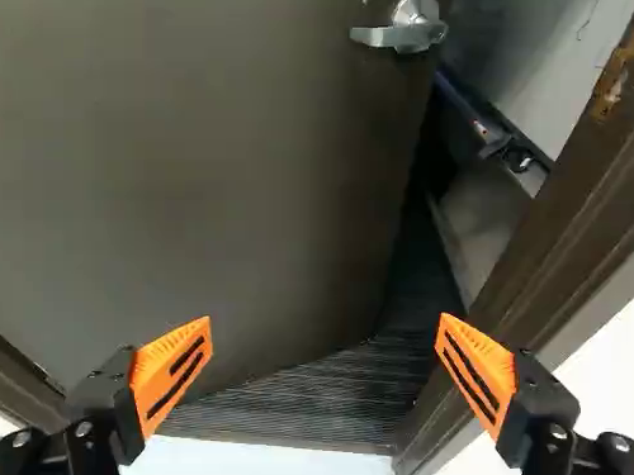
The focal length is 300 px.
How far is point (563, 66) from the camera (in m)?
0.739
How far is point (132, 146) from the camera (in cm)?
47.1
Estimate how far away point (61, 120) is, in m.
0.419
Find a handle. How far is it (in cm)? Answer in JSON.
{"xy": [410, 28], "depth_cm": 44.0}
